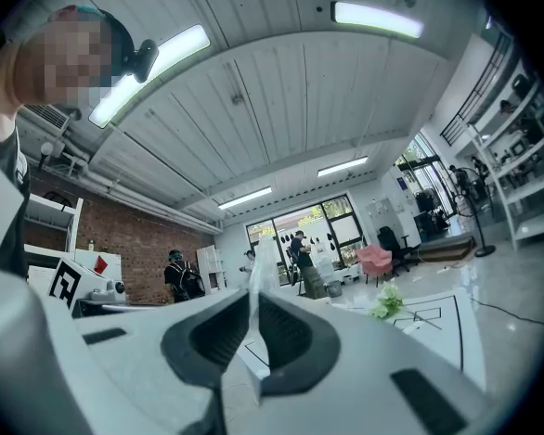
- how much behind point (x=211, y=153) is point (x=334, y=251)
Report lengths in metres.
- With point (x=211, y=153) set to zero depth, point (x=334, y=251) sits at 2.04m.
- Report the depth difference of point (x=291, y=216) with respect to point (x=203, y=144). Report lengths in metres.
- From the viewpoint, point (x=291, y=216) is farther than point (x=203, y=144) by approximately 2.75m.
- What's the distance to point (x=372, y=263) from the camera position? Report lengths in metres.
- From where the picture was taken, point (x=372, y=263) is about 2.59m away.
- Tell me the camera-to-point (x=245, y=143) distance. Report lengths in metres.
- The z-distance from the camera to point (x=245, y=143) is 2.06m.
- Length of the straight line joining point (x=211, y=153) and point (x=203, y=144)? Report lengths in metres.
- The 3D distance between point (x=211, y=153) and point (x=203, y=144) comes to 0.22m.
